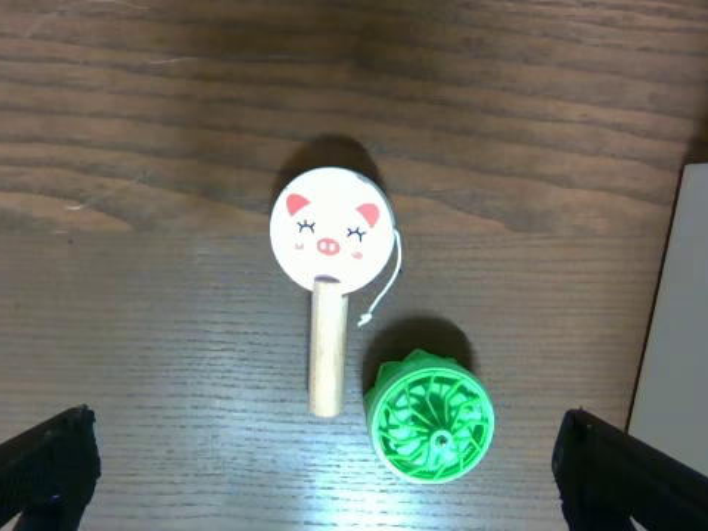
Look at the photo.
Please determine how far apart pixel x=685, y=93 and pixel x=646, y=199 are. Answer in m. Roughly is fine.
Looks like 0.05 metres.
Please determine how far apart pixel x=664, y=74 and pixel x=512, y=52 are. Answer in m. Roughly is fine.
Looks like 0.07 metres.
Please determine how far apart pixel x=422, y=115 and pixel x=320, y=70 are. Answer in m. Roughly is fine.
Looks like 0.05 metres.
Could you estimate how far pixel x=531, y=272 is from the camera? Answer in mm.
I'd estimate 217 millimetres.
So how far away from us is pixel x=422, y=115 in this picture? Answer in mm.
203 millimetres, roughly.
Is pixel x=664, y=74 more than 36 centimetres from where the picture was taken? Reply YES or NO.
NO.
